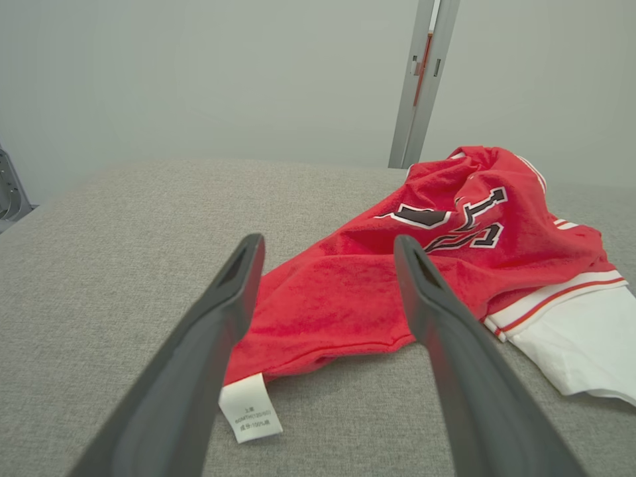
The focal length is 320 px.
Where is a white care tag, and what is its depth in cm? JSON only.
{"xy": [249, 407], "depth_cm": 16.8}
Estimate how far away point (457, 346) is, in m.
0.069
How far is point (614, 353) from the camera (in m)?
0.224
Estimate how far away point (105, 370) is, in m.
0.199
